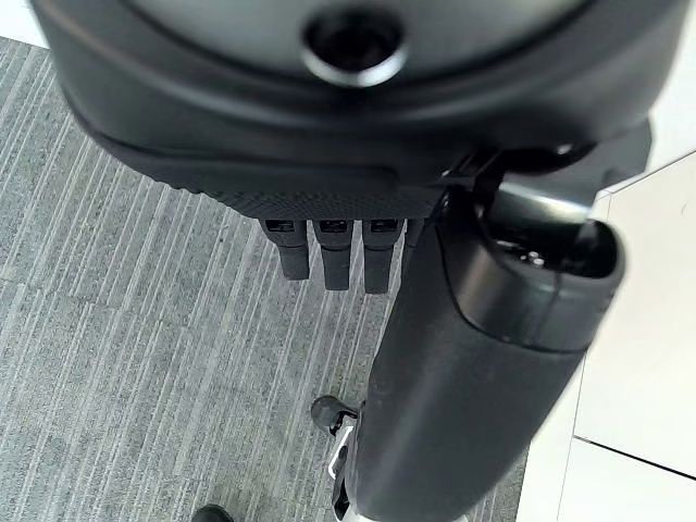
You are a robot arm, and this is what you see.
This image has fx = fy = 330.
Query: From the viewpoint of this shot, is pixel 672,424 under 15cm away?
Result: No
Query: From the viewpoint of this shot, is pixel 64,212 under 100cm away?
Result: Yes
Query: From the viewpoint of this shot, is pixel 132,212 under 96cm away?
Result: Yes
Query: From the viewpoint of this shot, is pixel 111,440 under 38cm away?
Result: No
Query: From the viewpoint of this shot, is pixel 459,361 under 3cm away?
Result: No
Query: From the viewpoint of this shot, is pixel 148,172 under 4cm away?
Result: No
